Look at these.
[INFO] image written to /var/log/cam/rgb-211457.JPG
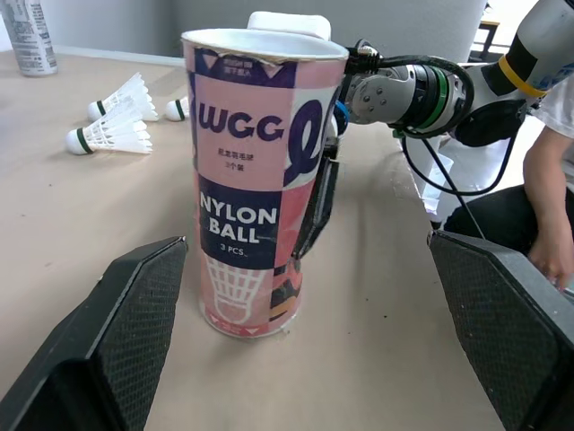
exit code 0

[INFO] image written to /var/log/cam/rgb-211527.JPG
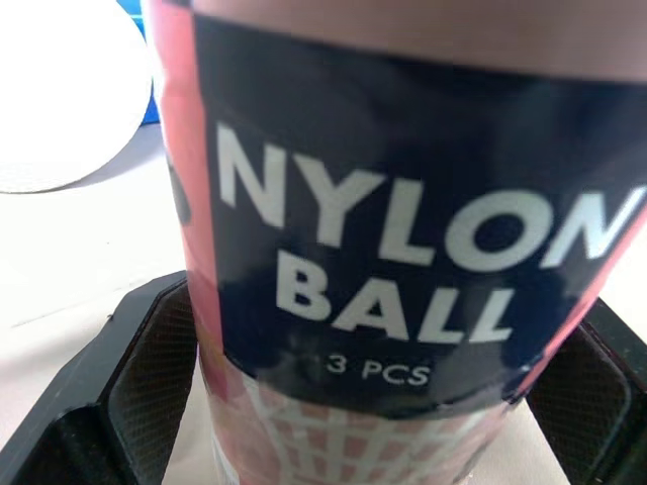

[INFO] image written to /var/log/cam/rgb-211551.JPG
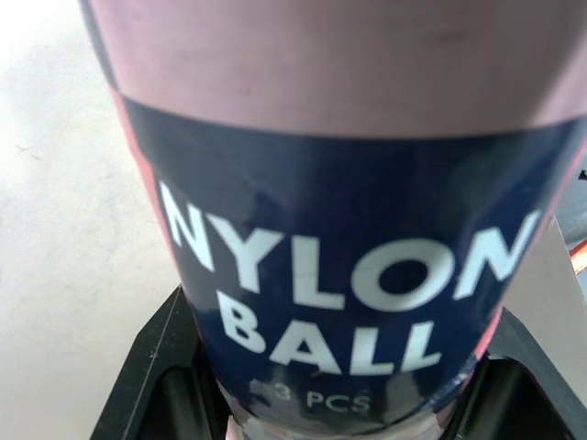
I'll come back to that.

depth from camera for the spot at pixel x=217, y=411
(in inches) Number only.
2.7

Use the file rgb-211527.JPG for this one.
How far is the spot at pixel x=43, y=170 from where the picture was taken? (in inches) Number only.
6.6

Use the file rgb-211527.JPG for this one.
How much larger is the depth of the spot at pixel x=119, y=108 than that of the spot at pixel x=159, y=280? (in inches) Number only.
4.0

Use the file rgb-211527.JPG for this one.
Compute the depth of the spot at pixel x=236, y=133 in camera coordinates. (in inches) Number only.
1.5

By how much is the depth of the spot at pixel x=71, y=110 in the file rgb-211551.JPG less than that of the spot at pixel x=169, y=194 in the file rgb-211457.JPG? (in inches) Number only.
6.4

